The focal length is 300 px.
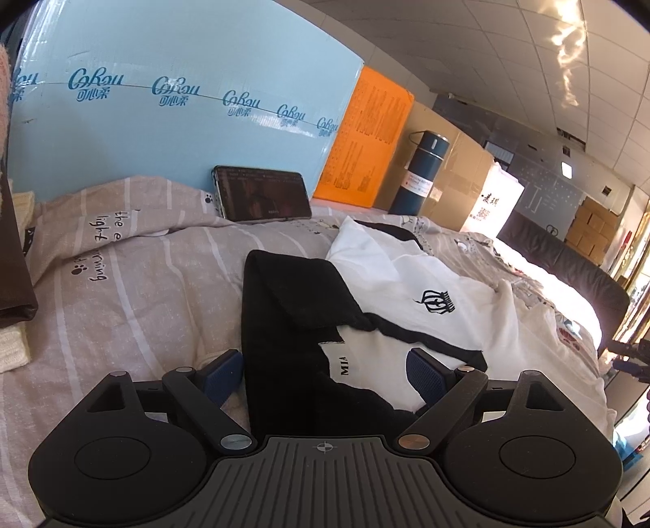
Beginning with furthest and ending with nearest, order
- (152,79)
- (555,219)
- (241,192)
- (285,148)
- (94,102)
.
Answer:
1. (555,219)
2. (285,148)
3. (241,192)
4. (152,79)
5. (94,102)

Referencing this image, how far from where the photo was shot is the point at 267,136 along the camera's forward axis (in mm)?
358

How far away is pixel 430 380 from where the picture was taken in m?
0.112

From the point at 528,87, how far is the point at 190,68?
446.6cm

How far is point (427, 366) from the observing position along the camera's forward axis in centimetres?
11.6

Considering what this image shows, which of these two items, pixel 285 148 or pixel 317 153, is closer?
pixel 285 148

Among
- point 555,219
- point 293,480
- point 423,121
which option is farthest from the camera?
point 555,219

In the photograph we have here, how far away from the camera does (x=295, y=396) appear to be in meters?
0.146

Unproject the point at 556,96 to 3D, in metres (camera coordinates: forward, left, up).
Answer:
(2.456, -2.904, 2.317)

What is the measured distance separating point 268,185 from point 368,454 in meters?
0.377

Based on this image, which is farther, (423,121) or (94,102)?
(423,121)

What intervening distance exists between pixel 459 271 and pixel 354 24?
4.725 meters

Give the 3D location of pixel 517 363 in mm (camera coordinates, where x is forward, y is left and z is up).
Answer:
(257, -194, -85)

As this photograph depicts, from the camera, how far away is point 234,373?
12.5 cm

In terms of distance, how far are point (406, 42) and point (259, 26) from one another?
4.621m

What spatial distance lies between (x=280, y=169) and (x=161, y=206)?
0.197 meters

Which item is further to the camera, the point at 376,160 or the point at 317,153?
the point at 376,160

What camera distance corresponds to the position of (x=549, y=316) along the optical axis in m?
0.371

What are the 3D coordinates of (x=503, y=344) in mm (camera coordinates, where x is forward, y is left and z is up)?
(279, -188, -68)

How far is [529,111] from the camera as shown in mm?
3486

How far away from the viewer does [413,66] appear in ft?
14.106

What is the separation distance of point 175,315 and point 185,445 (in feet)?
0.404

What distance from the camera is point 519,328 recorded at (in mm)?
337
